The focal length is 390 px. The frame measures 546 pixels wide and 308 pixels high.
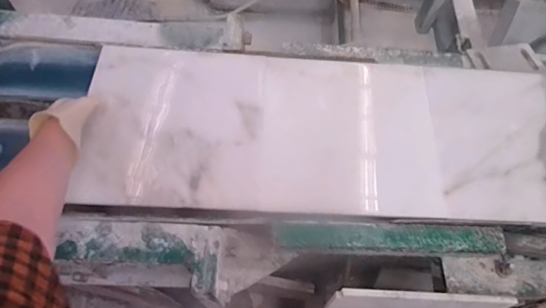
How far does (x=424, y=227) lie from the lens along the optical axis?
60.8 centimetres

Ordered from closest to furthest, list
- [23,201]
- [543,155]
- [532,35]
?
[23,201]
[543,155]
[532,35]

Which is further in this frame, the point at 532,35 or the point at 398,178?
the point at 532,35

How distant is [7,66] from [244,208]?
53.9cm

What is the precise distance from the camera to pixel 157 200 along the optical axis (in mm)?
617

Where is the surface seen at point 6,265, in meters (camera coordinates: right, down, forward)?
(-0.194, 0.081, 0.300)

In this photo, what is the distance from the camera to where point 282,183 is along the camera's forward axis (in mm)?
640

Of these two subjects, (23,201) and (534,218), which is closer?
(23,201)

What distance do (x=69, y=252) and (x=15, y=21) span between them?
0.52 m

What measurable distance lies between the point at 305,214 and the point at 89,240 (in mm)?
337

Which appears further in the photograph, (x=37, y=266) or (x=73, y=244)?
(x=73, y=244)

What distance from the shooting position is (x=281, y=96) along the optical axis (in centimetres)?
71.2

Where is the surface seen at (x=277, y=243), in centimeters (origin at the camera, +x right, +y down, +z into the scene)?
(0.8, 13.4, 59.8)

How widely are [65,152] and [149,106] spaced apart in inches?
7.85

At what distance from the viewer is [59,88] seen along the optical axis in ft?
2.36

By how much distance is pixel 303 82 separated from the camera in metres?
0.73

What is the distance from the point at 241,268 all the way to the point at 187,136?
262mm

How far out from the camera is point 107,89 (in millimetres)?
706

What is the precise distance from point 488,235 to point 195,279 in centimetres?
46.5

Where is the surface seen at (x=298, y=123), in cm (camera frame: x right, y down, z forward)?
(4.6, -5.5, 69.0)

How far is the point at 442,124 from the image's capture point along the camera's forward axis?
69.9 centimetres

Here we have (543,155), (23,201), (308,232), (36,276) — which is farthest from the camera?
(543,155)

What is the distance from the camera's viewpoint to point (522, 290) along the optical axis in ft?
2.10
